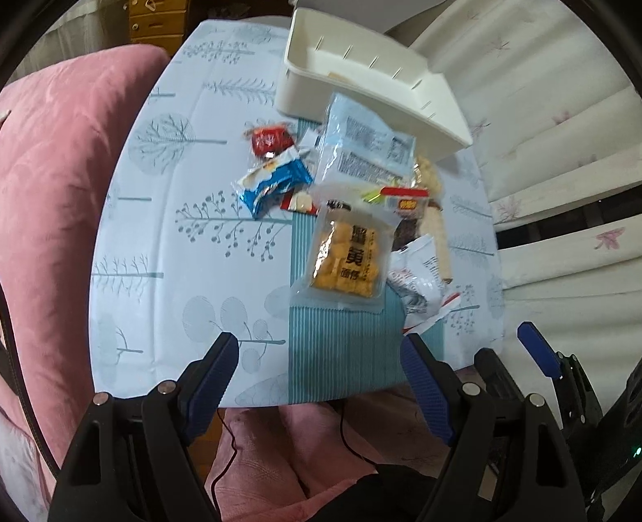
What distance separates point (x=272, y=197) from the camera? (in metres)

0.274

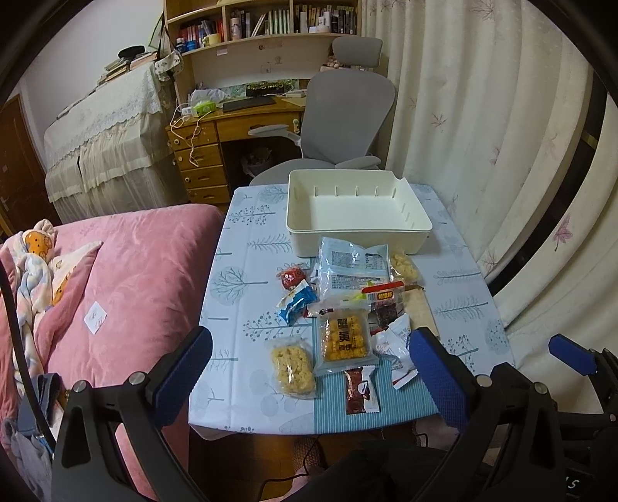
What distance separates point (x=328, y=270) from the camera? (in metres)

0.438

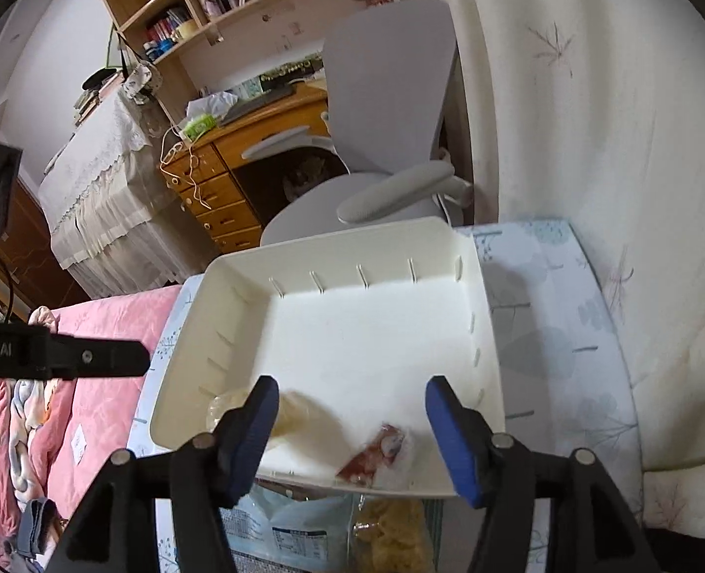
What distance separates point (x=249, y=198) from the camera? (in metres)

1.256

